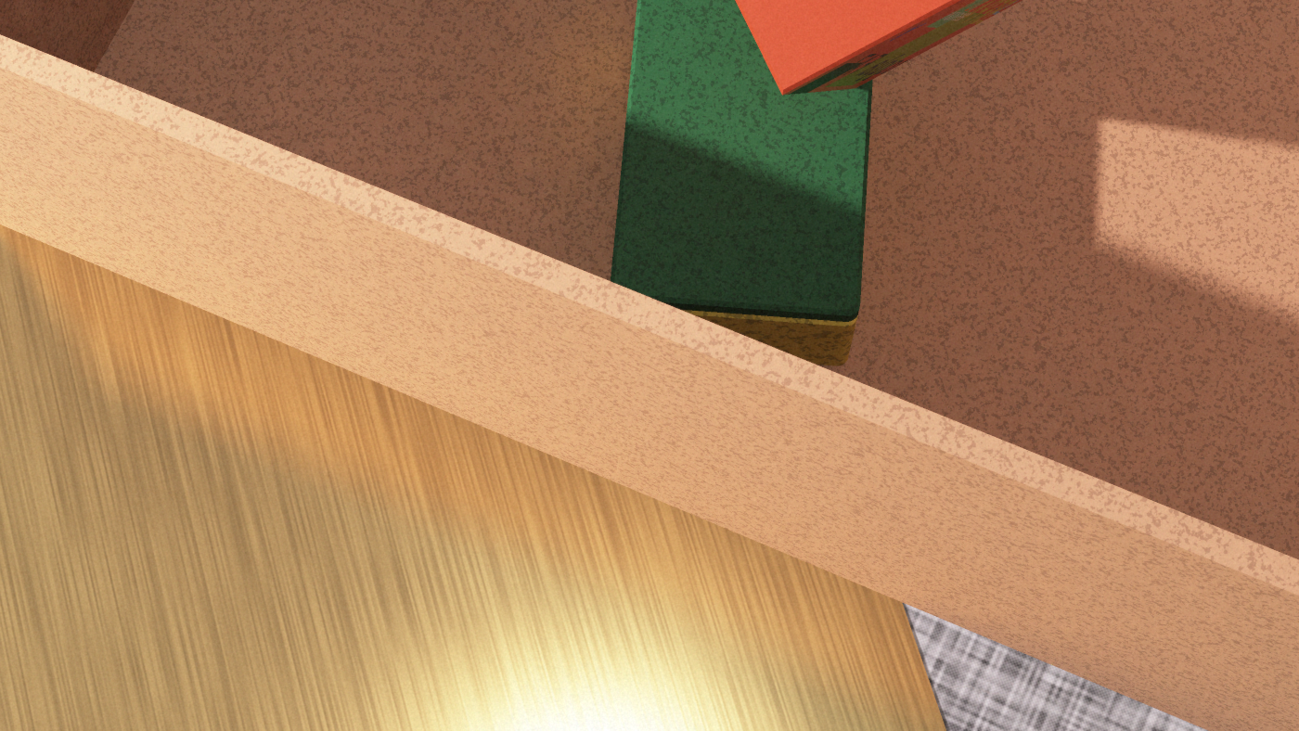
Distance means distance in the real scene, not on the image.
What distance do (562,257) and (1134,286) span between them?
0.465ft

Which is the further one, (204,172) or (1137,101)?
(1137,101)

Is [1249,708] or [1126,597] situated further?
[1249,708]

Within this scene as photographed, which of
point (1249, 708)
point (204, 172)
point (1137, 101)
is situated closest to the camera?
point (204, 172)

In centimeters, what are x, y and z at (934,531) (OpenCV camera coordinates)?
(5.9, 3.4, 43.8)

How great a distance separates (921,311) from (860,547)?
0.248 feet

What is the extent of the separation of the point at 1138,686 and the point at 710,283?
134mm

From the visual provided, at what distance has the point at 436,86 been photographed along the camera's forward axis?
0.544 meters

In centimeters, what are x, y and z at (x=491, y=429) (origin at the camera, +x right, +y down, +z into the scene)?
(-3.9, 1.5, 51.6)

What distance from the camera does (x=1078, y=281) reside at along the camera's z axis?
52.4cm

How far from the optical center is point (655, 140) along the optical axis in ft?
1.628

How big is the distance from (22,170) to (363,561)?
12.0 cm

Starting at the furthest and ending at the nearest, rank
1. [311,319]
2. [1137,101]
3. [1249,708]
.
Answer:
[1137,101] → [311,319] → [1249,708]

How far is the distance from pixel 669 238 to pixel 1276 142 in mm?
163

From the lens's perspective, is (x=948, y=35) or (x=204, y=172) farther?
(x=948, y=35)

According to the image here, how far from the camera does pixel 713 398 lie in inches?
16.48

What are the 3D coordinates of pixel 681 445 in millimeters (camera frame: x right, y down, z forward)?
(7, 17, 459)

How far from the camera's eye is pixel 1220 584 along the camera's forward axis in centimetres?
39.2

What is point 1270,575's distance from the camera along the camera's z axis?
0.381 metres

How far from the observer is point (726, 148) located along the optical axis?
1.625 ft

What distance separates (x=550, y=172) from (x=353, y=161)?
5.0cm

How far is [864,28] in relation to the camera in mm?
417

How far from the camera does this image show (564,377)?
44.9 centimetres
